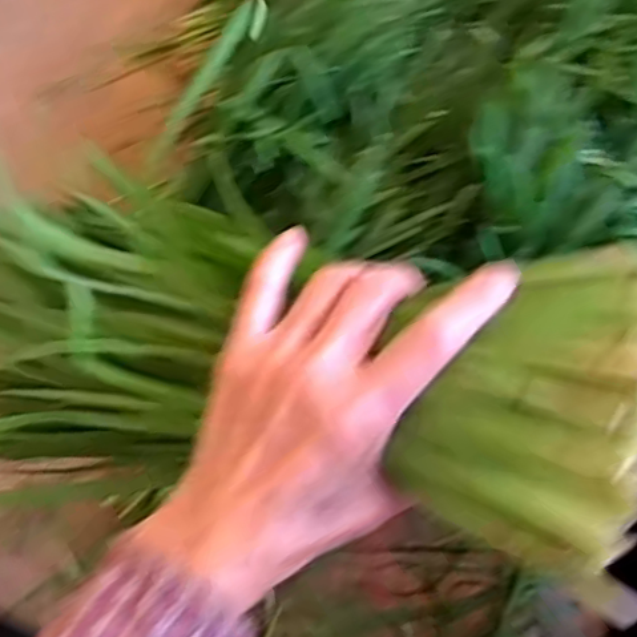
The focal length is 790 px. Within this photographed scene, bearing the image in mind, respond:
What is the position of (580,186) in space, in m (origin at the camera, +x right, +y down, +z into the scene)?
(0.209, -0.106, 0.636)

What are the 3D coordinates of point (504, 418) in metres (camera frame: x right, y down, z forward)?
(0.065, 0.035, 0.283)

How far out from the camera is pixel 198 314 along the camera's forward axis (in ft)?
1.156

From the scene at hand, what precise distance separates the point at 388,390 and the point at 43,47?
99.3 centimetres

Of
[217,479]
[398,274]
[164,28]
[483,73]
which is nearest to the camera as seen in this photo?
[217,479]

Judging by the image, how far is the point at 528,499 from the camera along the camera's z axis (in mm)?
278

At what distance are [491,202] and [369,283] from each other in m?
0.348

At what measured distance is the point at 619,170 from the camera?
636 mm

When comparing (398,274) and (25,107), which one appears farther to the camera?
(25,107)

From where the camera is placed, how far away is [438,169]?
698 mm

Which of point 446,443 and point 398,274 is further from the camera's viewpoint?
point 398,274

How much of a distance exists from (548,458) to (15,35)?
4.154 ft

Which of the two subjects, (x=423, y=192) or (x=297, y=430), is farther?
(x=423, y=192)

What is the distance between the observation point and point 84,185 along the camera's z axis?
1.118 m

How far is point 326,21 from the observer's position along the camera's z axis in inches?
28.36

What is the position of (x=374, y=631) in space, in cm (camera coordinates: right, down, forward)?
(5.4, 30.8, 80.3)

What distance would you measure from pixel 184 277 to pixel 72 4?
43.67 inches

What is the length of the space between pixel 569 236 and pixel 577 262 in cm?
34.9

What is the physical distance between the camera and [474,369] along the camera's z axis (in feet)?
0.946

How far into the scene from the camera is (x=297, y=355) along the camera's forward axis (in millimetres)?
296

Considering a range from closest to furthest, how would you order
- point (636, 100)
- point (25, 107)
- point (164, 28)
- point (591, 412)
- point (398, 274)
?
point (591, 412) < point (398, 274) < point (636, 100) < point (25, 107) < point (164, 28)

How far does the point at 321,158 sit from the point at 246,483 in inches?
19.30

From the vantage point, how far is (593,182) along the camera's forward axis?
638 mm
